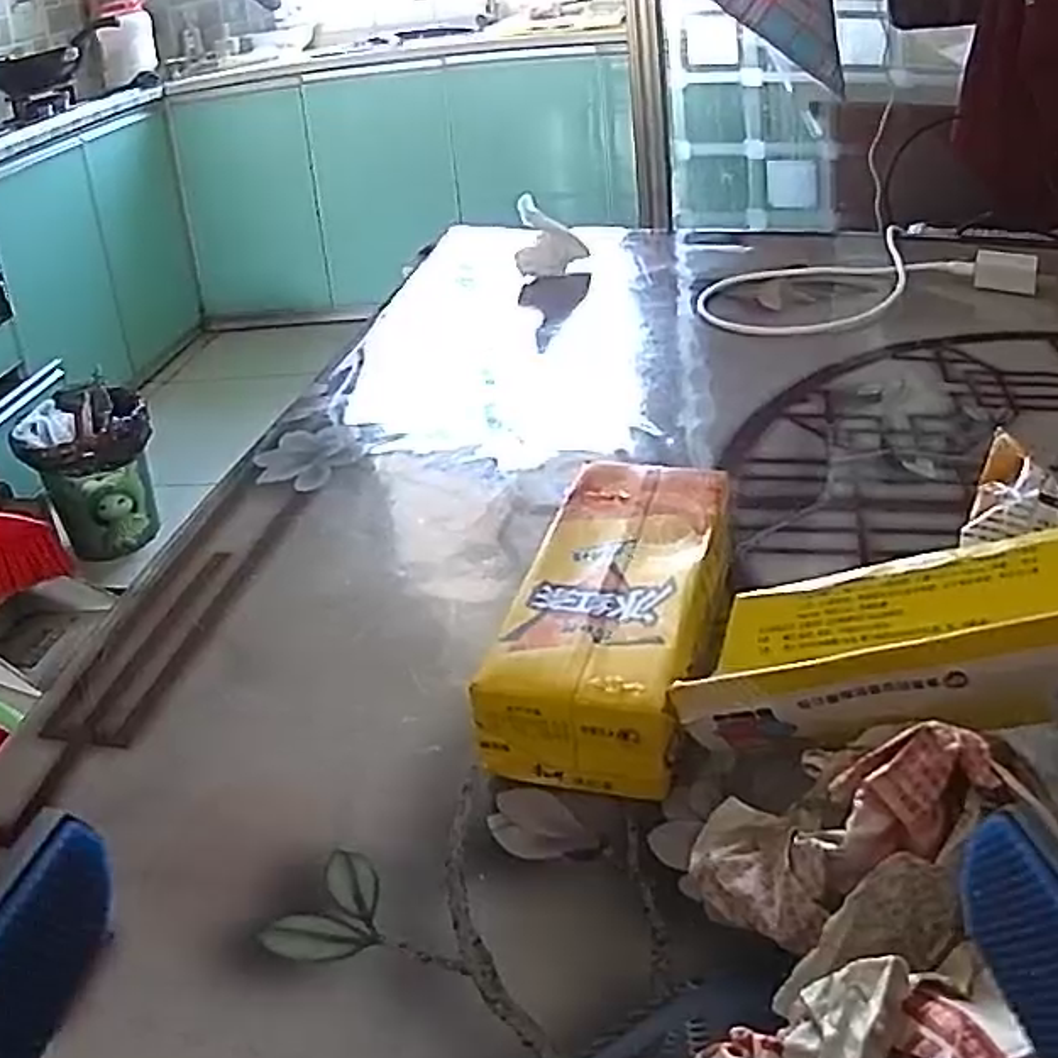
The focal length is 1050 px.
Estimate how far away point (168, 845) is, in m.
0.288
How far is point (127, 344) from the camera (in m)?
2.570
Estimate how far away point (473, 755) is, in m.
0.315
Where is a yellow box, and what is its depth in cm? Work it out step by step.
Position in the image: (608, 615)
Edge pixels: (514, 600), (703, 652)
Size in pixels = √((703 − 514)² + (652 − 600)²) = 196 px
Real size ≈ 6.0 cm
Distance from the camera = focal length × real size ÷ size in pixels = 1050 × 6.0 ÷ 196 = 32.1 cm
